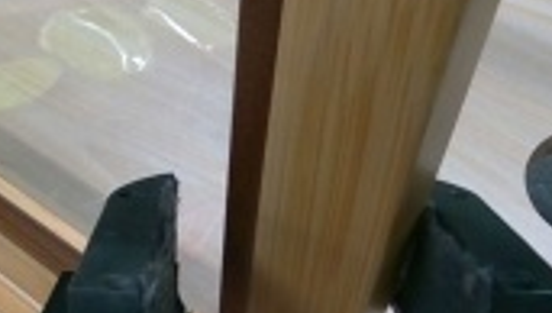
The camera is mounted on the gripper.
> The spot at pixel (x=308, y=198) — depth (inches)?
3.0 inches
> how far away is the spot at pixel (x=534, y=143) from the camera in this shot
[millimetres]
269 millimetres
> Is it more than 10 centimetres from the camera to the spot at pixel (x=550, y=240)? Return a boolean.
true
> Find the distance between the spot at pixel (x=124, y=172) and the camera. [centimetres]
27.3 centimetres
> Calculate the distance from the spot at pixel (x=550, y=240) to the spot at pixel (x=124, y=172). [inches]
6.2 inches
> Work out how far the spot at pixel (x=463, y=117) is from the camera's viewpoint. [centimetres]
27.8 centimetres
